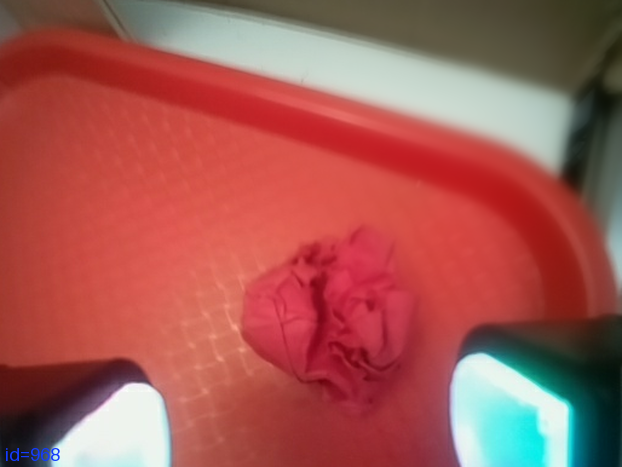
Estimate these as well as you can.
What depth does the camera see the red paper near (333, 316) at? Its depth is about 4.2in.
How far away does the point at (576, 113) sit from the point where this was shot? About 6.5in.
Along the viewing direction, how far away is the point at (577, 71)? Around 6.2in.
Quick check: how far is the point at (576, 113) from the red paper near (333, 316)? About 5.6in, straight-line.
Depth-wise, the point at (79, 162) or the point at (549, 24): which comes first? The point at (549, 24).
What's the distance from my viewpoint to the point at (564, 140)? It's 6.4in away.
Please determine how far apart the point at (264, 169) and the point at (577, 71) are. My estimate is 5.3in.
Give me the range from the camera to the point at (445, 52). Looks like 6.9in.
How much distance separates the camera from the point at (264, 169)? Maybe 6.4in.
